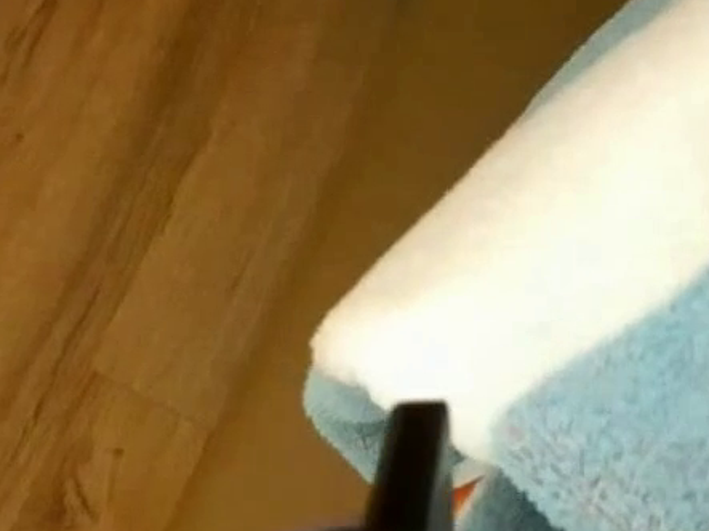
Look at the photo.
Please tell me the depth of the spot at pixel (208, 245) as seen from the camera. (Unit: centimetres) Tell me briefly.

94.9 centimetres from the camera.

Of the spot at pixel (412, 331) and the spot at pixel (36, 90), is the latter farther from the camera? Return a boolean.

true

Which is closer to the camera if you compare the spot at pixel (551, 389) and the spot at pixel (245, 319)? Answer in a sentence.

That's the spot at pixel (551, 389).

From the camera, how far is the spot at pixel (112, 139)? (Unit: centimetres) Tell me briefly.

98.1 centimetres or so.

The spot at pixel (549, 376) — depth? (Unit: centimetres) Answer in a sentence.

I'd estimate 22.1 centimetres.

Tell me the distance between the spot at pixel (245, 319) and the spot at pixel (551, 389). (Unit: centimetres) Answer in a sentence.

I'd say 72.7 centimetres.

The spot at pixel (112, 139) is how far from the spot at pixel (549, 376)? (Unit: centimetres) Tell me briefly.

Estimated: 80.1 centimetres.

